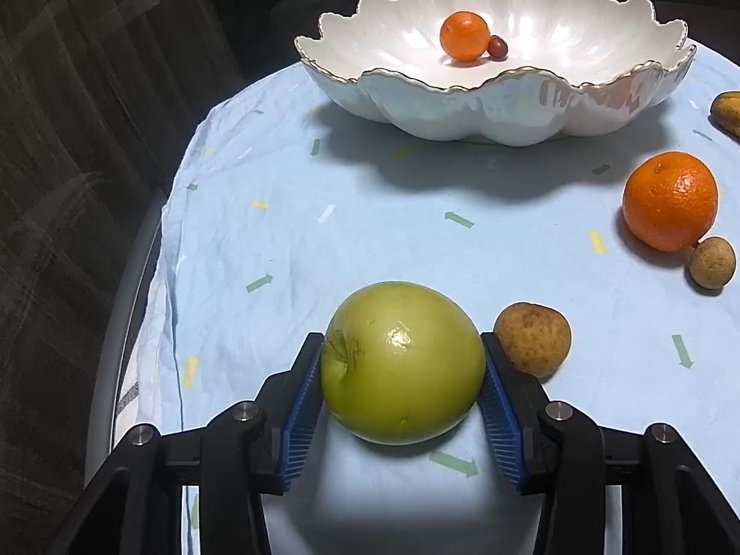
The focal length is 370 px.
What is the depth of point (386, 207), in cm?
19.1
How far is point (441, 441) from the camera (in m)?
0.108
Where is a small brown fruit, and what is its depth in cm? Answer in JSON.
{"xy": [533, 333], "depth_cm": 10.8}
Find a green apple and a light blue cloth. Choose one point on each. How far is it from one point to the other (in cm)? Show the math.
Green apple: pixel (403, 355), depth ≈ 8.4 cm
Light blue cloth: pixel (316, 198), depth ≈ 20.6 cm
Gap across the image ≈ 7.2 cm
Depth gap = 20.6 − 8.4 = 12.2 cm
Distance = √(gap across the image² + depth gap²) = √(7.2² + 12.2²) = 14.2 cm
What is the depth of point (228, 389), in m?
0.133
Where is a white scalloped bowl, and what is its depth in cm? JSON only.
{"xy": [590, 60], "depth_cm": 25.5}
